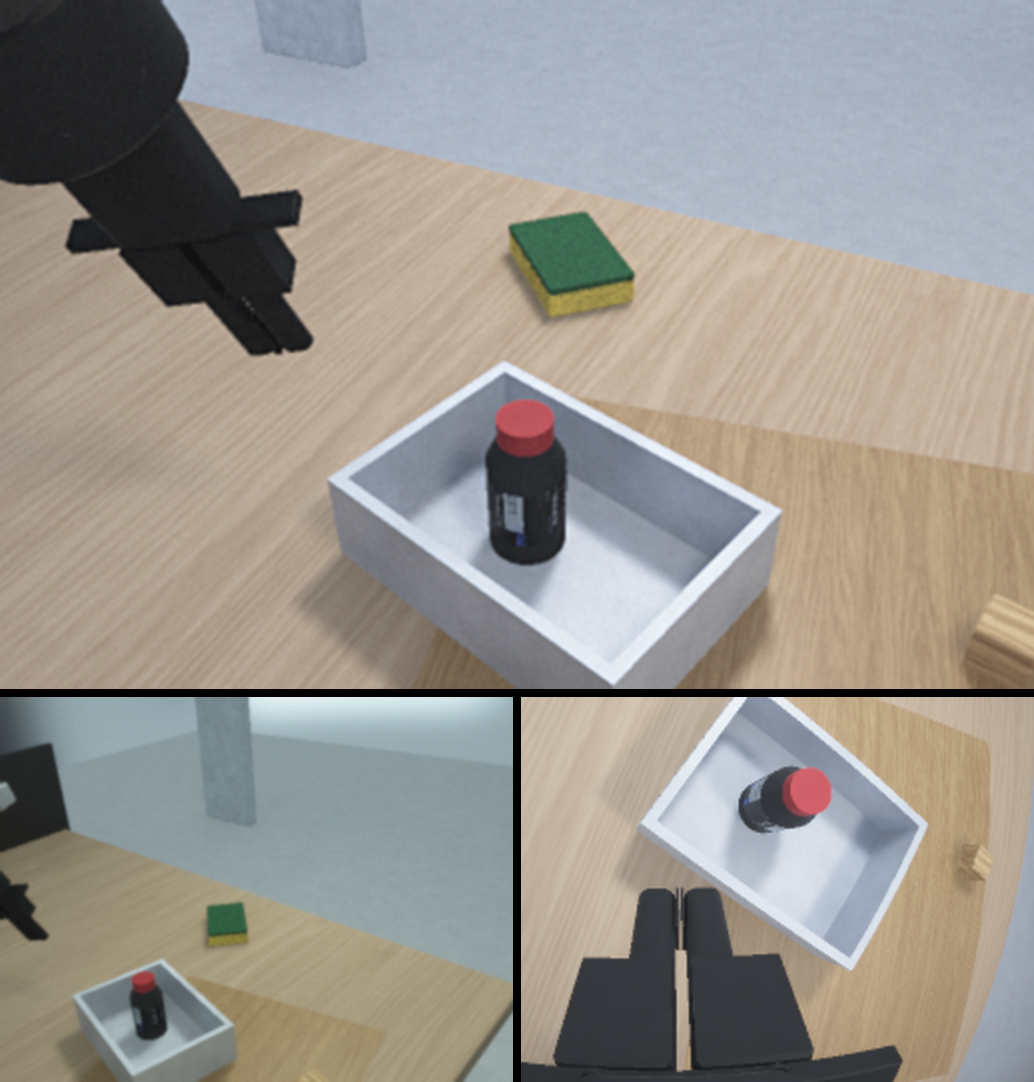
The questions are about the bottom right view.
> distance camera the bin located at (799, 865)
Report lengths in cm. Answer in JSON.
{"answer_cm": 36.1}
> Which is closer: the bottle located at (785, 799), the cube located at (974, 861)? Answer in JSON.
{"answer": "bottle"}
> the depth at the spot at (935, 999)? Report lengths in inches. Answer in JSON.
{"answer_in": 17.4}
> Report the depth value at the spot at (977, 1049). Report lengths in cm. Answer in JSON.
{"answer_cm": 171.6}
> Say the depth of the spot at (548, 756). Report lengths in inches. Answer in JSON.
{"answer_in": 10.9}
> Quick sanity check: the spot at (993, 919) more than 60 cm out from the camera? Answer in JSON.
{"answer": false}
